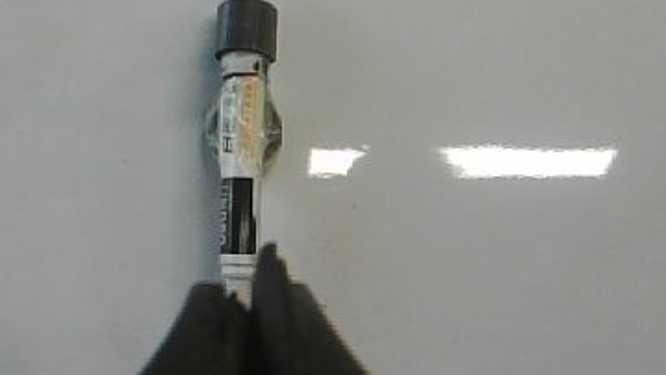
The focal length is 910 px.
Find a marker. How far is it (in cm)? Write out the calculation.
Location: (242, 121)
Edge pixels: (209, 138), (281, 135)
Apparent size = sqrt((281 - 209)^2 + (138 - 135)^2) = 72 px
True size ≈ 2.8 cm
Depth = focal length * true size / apparent size = 910 * 2.8 / 72 = 35.4 cm
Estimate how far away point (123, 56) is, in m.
0.368
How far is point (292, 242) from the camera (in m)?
0.359
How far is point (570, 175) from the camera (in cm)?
36.3
